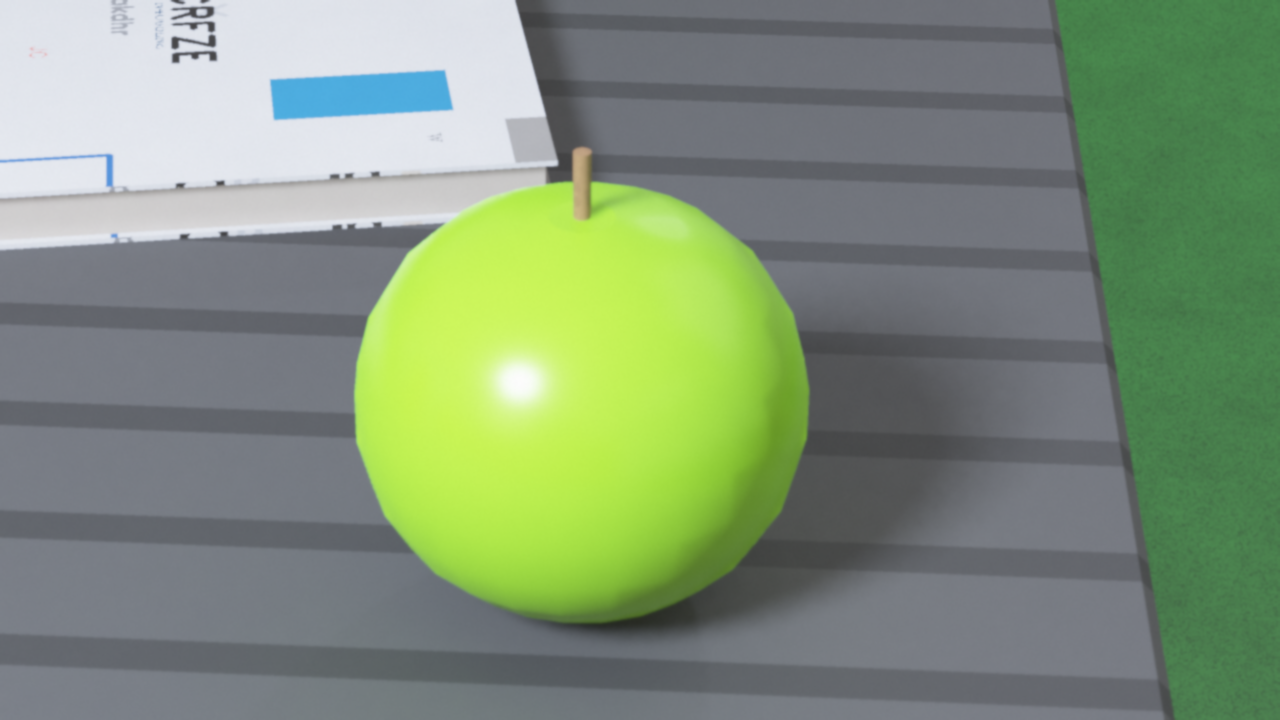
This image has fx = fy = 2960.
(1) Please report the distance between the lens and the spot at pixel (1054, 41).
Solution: 23.7 inches
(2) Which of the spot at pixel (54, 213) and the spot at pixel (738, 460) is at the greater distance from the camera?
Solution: the spot at pixel (54, 213)
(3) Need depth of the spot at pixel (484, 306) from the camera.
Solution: 15.8 inches
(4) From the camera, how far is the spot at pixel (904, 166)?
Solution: 21.8 inches
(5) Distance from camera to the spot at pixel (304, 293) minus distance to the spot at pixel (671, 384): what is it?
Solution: 4.5 inches
